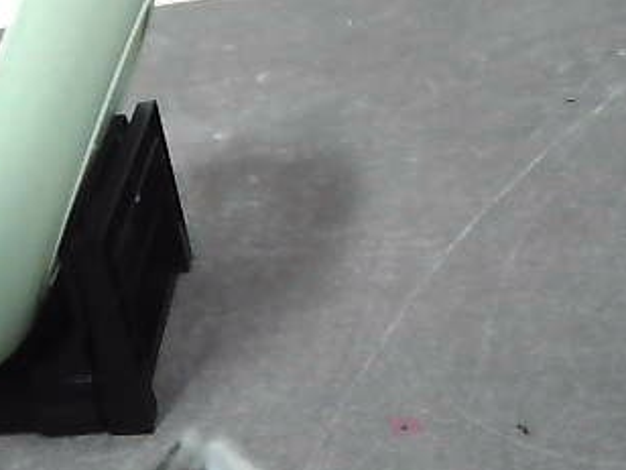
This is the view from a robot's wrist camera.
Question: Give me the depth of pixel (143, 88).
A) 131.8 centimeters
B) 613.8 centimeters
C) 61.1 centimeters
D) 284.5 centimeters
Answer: C)

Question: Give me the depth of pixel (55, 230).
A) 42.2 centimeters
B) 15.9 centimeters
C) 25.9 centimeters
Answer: C)

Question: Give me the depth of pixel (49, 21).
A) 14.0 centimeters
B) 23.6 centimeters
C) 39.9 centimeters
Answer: B)

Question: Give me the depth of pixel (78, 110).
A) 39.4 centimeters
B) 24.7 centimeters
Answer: B)

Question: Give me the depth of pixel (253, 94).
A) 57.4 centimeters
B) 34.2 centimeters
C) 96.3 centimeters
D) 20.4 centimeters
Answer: A)

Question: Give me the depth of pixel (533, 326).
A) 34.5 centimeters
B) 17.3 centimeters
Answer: A)

